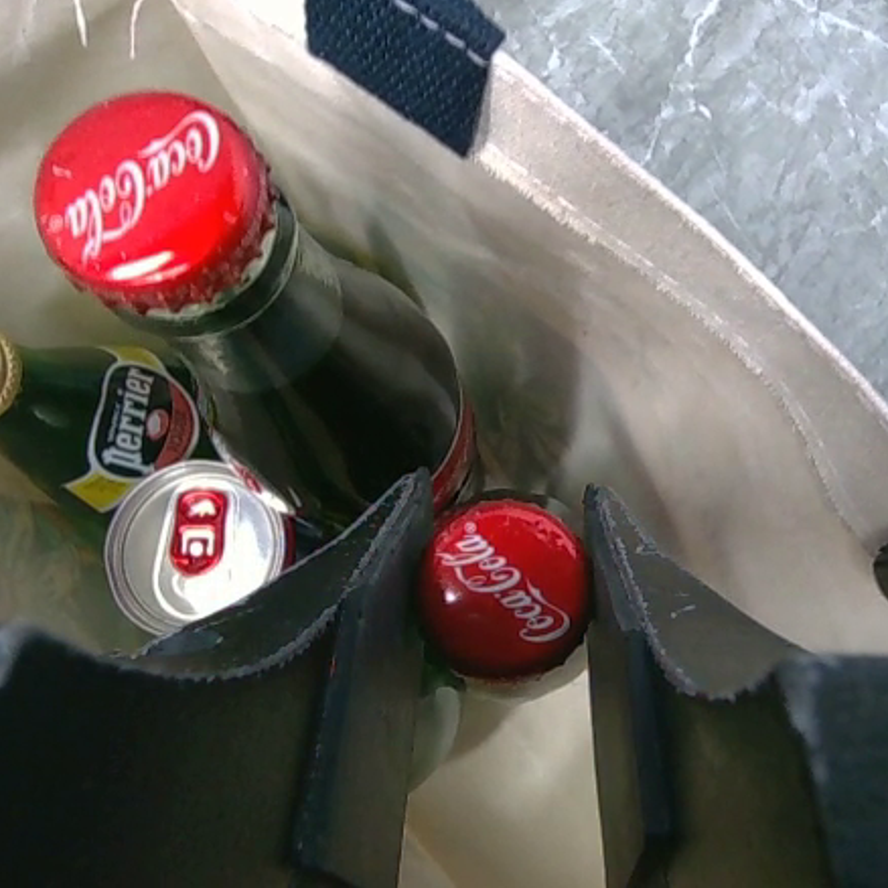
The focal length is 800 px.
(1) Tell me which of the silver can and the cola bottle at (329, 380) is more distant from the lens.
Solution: the silver can
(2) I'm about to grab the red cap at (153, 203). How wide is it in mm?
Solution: ~26 mm
